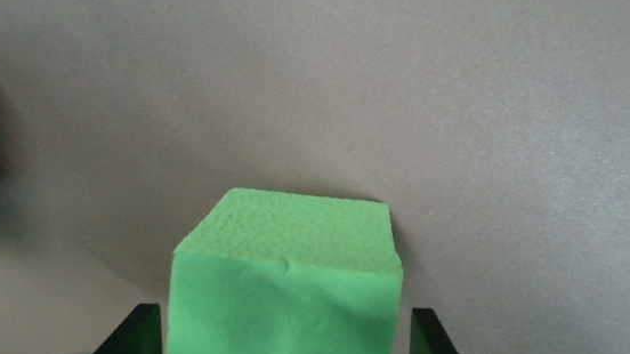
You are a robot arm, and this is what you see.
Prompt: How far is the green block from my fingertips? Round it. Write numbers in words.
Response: Six centimetres.

